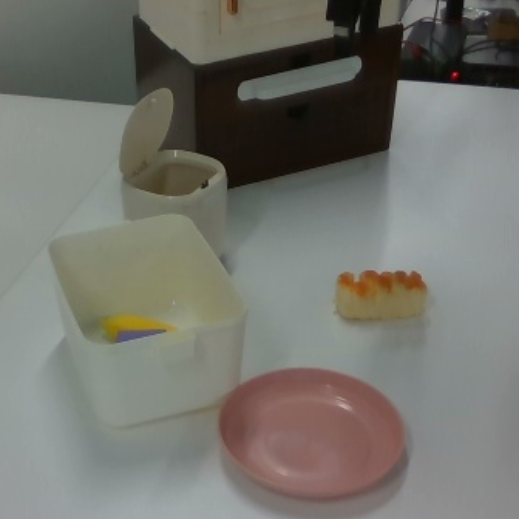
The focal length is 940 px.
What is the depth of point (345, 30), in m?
1.038
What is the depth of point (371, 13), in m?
1.115
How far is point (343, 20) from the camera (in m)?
1.015
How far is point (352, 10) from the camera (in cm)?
103.0
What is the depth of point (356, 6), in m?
1.029
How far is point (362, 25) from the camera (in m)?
1.129
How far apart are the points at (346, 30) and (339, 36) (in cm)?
1.2
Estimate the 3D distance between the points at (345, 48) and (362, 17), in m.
0.101
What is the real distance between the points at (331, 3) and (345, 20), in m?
0.024
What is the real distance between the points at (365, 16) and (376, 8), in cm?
1.6
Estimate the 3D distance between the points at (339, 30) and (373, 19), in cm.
10.2
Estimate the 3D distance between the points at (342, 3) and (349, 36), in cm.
3.6
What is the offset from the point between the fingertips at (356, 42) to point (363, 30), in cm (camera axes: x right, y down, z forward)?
1.7, -2.4, 3.1
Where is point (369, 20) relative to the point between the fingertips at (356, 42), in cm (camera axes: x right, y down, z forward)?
2.2, -3.2, 2.2
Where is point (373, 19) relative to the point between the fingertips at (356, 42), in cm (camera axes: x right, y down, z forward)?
2.5, -3.3, 1.9
